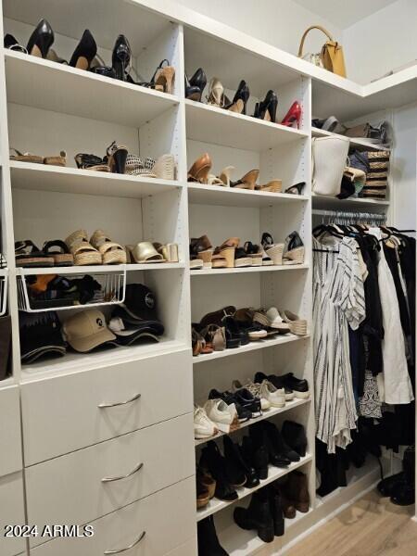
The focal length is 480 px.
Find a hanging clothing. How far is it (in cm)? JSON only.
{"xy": [335, 337], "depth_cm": 226.6}
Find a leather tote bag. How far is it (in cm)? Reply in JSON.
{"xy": [328, 164], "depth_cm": 224.5}
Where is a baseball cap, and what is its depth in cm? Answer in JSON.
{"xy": [87, 330], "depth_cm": 177.1}
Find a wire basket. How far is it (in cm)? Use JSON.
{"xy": [98, 299], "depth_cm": 175.4}
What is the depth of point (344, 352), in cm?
227.3
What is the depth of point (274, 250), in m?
2.191
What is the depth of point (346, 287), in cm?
222.2
